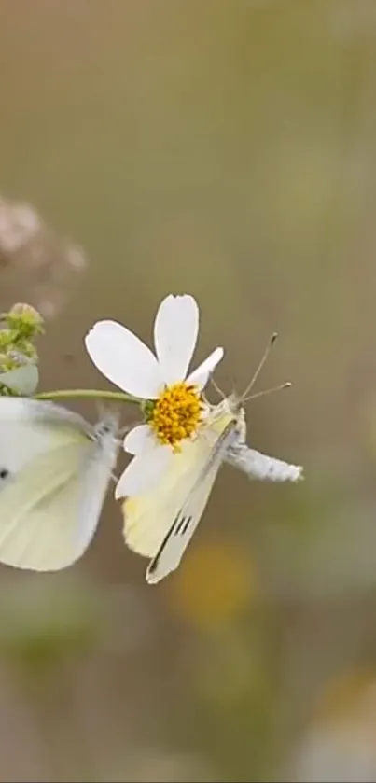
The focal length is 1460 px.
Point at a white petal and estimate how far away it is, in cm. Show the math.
Pixel: (175, 335)
Opposite edges: (172, 383), (179, 296)
Size in pixels = sqrt((179 - 172)^2 + (383 - 296)^2) = 87 px
Actual size: about 1.2 cm
Depth = focal length * actual size / size in pixels = 1460 * 1.2 / 87 = 20.1 cm
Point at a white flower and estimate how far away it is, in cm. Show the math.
Pixel: (156, 384)
Opposite edges: (143, 491), (167, 297)
Size in pixels = sqrt((167 - 143)^2 + (491 - 297)^2) = 195 px
Actual size: about 2.8 cm
Depth = focal length * actual size / size in pixels = 1460 * 2.8 / 195 = 21.0 cm
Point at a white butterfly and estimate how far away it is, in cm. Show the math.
Pixel: (193, 485)
Opposite edges: (139, 552), (285, 384)
Size in pixels = sqrt((285 - 139)^2 + (552 - 384)^2) = 223 px
Actual size: about 3.3 cm
Depth = focal length * actual size / size in pixels = 1460 * 3.3 / 223 = 21.6 cm
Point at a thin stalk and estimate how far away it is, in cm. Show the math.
Pixel: (87, 395)
Opposite edges: (35, 394), (140, 400)
Size in pixels = sqrt((140 - 35)^2 + (400 - 394)^2) = 105 px
Actual size: about 1.4 cm
Depth = focal length * actual size / size in pixels = 1460 * 1.4 / 105 = 19.5 cm
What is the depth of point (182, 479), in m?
0.214
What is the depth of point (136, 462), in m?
0.205
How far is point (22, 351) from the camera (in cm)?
19.9
